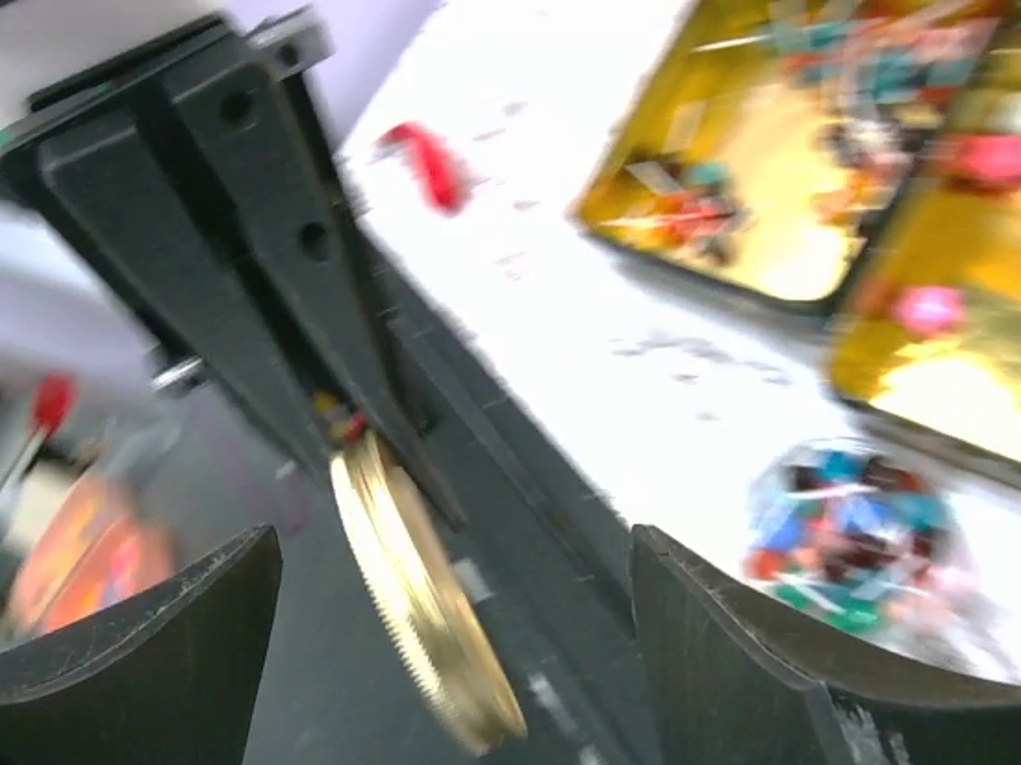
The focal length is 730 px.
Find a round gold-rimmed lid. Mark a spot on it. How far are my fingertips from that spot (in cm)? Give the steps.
Where the fingertips would meet: at (451, 544), depth ≈ 14.9 cm
Round gold-rimmed lid: at (421, 601), depth ≈ 14.3 cm
Ahead = object depth - fingertip depth = 14.3 - 14.9 = -0.6 cm
Right of the fingertips ≈ -0.6 cm
Down from the fingertips ≈ 1.0 cm
Distance = sqrt(ahead^2 + right^2 + down^2) = sqrt((-0.6)^2 + (-0.6)^2 + 1.0^2) = 1.3 cm
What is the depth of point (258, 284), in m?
0.177
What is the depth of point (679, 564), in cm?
11.5
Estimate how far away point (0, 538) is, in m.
2.431
